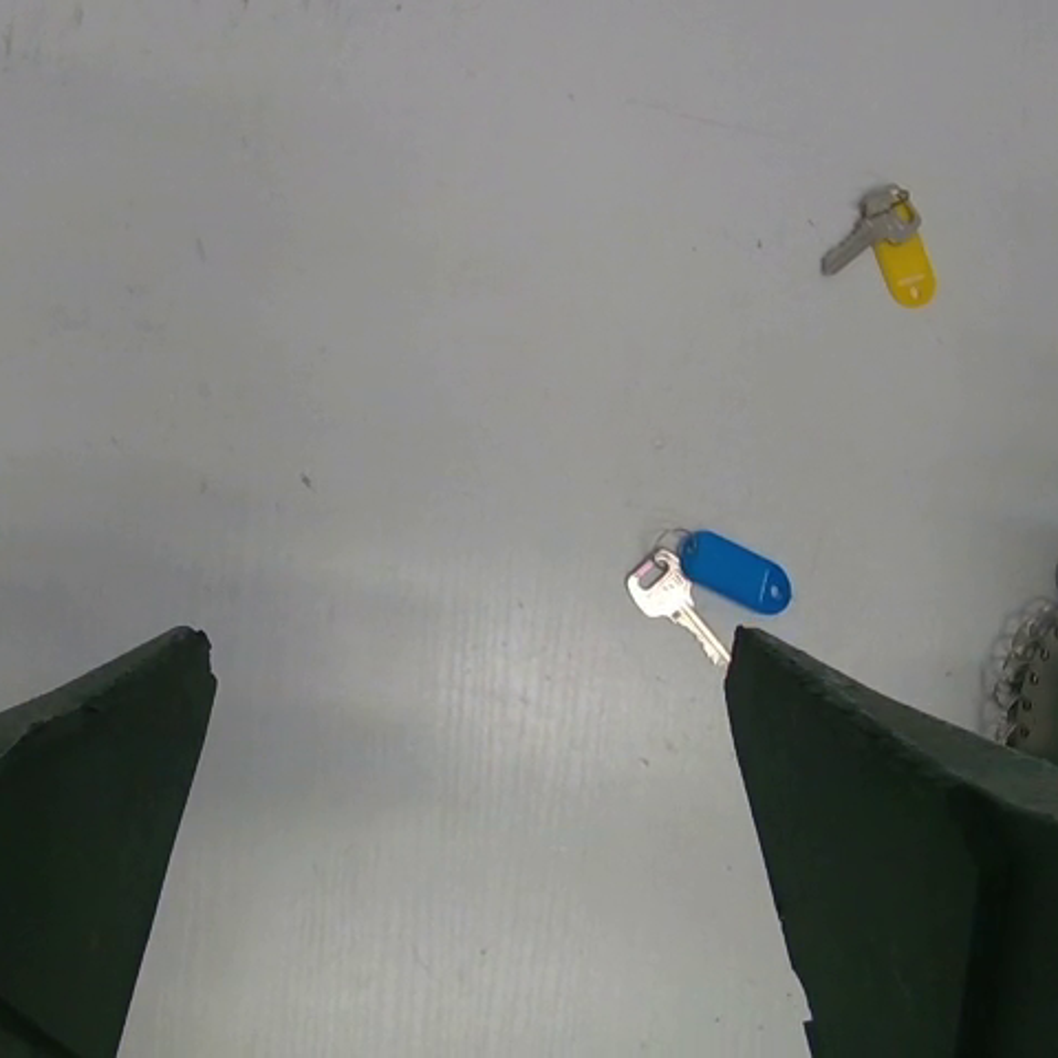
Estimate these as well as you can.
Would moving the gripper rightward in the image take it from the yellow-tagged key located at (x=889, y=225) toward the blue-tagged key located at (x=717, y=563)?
no
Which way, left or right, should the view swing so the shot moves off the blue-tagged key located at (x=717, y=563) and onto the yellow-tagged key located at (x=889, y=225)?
right
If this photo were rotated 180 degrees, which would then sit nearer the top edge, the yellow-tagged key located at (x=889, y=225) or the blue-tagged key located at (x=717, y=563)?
the blue-tagged key
